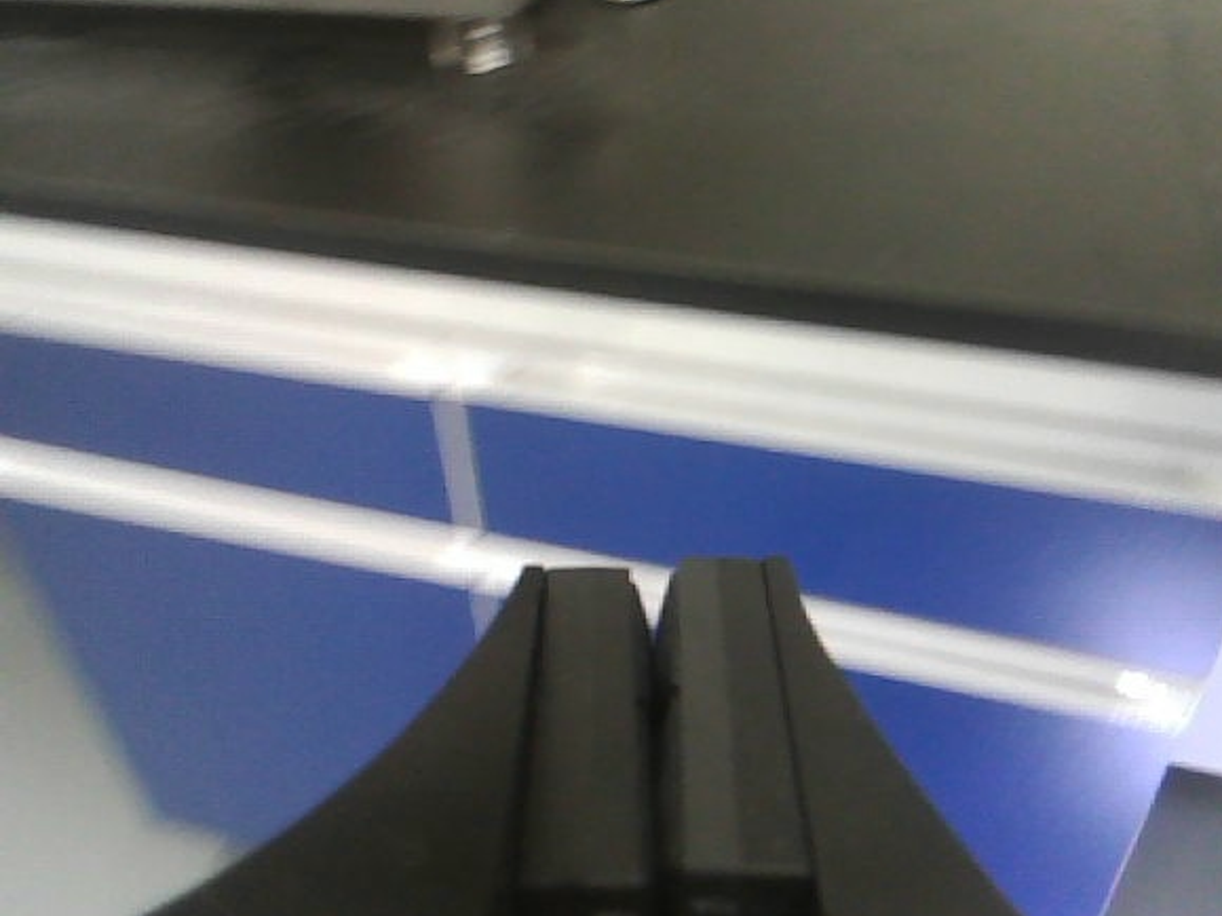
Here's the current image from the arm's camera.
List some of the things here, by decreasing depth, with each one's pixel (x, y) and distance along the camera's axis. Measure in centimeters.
1. blue cabinet: [239, 687], 79.9 cm
2. blue cabinet: [351, 446], 60.2 cm

